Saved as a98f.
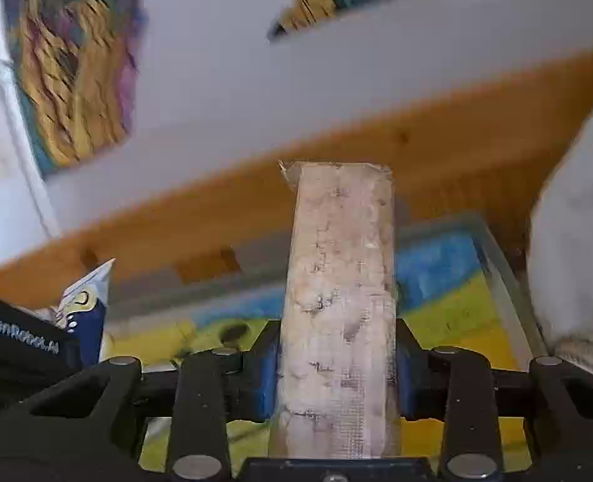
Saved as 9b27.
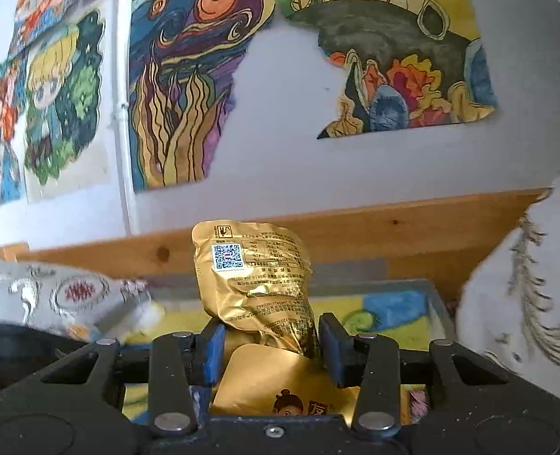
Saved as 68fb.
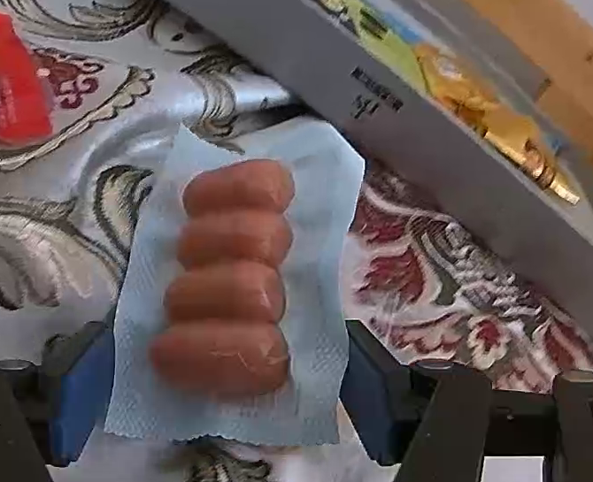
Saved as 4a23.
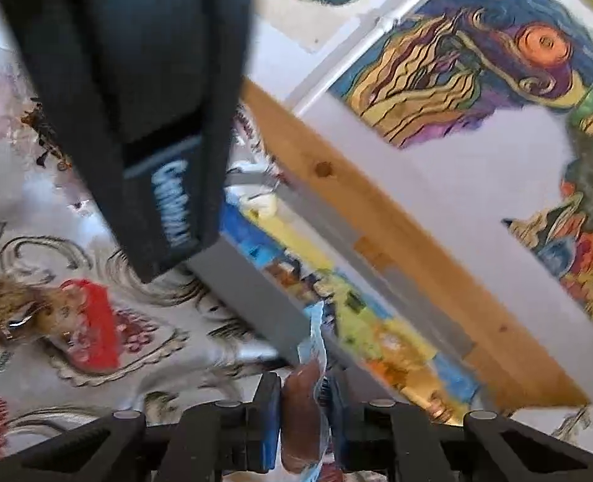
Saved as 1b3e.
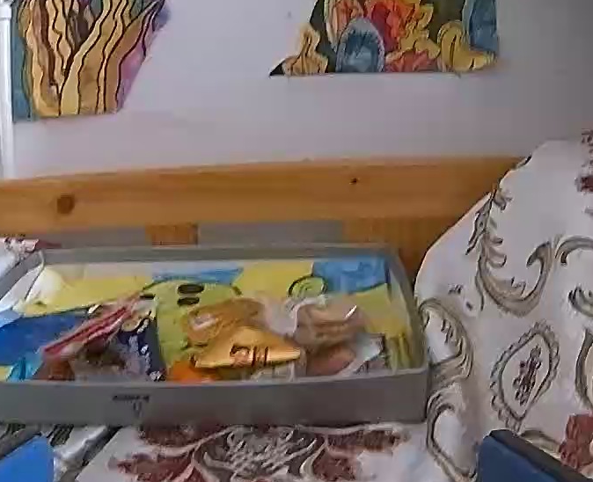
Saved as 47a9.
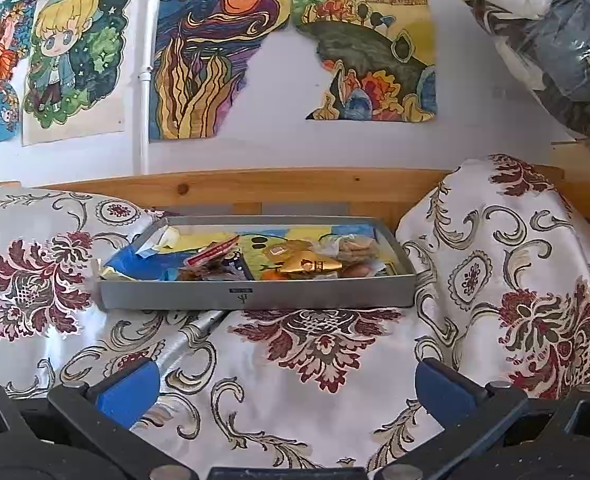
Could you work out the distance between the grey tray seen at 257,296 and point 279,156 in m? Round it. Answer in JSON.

{"value_m": 0.35}

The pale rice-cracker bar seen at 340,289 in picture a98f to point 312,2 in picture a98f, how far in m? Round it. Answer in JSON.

{"value_m": 0.30}

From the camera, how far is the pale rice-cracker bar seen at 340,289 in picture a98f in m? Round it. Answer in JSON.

{"value_m": 0.13}

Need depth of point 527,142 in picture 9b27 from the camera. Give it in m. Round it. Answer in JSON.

{"value_m": 0.35}

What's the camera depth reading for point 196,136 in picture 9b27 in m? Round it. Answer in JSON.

{"value_m": 0.47}

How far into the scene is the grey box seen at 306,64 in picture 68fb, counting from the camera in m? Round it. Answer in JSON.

{"value_m": 0.26}

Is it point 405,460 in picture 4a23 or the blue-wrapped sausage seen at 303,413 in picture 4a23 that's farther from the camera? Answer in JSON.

{"value": "blue-wrapped sausage seen at 303,413 in picture 4a23"}

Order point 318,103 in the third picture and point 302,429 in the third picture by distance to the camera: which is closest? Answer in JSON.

{"value": "point 302,429 in the third picture"}

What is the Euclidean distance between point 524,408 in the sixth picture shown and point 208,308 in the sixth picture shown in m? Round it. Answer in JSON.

{"value_m": 0.37}

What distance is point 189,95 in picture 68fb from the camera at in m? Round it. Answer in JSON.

{"value_m": 0.21}

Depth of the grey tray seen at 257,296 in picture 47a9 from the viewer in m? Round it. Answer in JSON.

{"value_m": 0.40}

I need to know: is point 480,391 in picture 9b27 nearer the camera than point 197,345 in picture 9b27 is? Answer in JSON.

{"value": true}

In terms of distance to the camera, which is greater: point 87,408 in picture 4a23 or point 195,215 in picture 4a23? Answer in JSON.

{"value": "point 87,408 in picture 4a23"}

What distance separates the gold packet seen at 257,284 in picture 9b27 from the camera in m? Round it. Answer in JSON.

{"value_m": 0.14}

